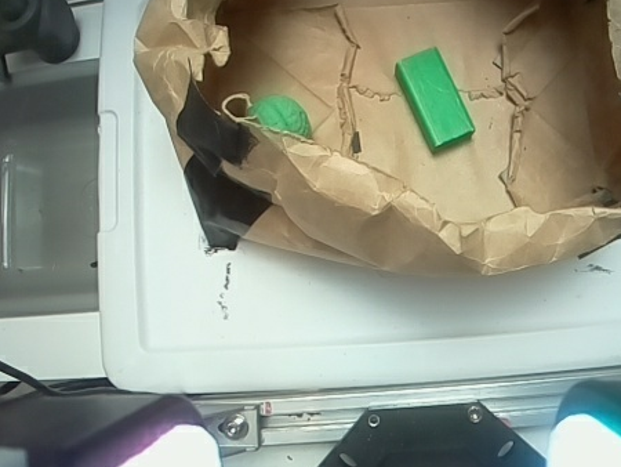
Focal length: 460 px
How long is the green block? ~6.5 cm.
What would you say the width of the green block is? ~3.3 cm.
distance from camera to the white lid? ~29.0 cm.
